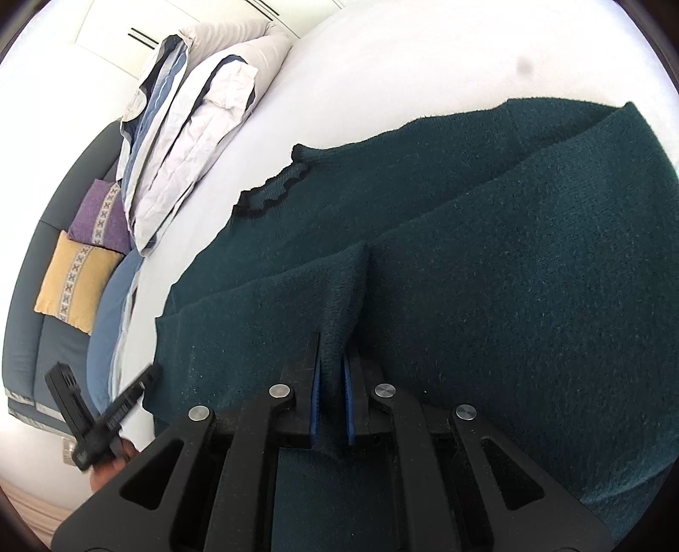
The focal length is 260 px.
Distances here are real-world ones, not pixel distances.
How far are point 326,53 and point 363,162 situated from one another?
0.334 m

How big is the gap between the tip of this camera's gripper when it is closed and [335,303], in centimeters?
2.9

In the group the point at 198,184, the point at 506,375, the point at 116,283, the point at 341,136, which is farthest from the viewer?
the point at 116,283

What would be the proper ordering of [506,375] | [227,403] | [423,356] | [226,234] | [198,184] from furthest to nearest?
[198,184], [226,234], [227,403], [423,356], [506,375]

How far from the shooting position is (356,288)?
0.111 m

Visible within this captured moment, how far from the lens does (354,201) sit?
5.60 inches

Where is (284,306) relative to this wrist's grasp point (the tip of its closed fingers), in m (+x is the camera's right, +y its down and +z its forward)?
(-0.027, -0.019, 0.008)

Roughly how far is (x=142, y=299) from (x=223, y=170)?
0.396 m

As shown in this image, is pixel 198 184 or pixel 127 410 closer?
pixel 127 410

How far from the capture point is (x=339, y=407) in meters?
0.093

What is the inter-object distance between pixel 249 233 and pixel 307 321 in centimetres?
10.4

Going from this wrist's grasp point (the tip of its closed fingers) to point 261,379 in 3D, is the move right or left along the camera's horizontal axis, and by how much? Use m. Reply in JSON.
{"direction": "left", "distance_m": 0.041}

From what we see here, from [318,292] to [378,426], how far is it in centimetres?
7.2

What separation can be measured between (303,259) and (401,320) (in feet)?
0.230

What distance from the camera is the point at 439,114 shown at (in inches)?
4.83

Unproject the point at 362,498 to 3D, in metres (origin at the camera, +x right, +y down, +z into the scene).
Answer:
(0.012, 0.094, 0.079)

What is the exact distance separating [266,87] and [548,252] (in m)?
0.554

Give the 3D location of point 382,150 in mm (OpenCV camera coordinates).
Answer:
(29, -72, 141)

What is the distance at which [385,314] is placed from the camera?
10.9cm

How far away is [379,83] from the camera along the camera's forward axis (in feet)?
0.569

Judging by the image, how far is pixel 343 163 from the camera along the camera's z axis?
15.9cm

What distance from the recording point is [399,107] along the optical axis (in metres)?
0.146

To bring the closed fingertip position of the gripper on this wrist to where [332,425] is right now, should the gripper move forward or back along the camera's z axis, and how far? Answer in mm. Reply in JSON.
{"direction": "back", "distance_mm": 36}

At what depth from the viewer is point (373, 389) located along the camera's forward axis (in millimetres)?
80

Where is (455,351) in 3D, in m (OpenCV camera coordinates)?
(0.045, 0.029, 0.086)

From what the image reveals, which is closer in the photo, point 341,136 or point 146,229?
point 341,136

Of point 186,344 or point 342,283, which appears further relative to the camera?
point 186,344
